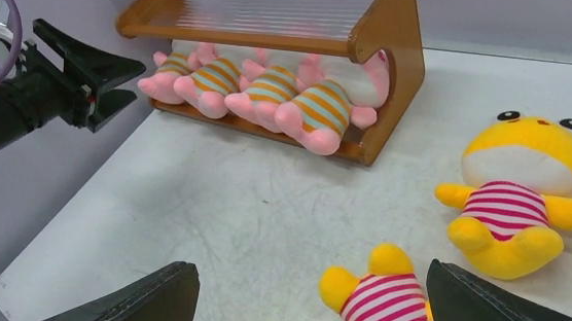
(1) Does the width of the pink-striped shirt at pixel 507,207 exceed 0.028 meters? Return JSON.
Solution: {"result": true}
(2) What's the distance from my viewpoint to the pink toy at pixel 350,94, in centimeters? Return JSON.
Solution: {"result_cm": 53}
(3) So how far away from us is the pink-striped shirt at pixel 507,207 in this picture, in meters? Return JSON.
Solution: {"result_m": 0.38}
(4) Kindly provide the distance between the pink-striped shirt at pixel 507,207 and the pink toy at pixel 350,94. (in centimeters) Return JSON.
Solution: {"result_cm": 25}
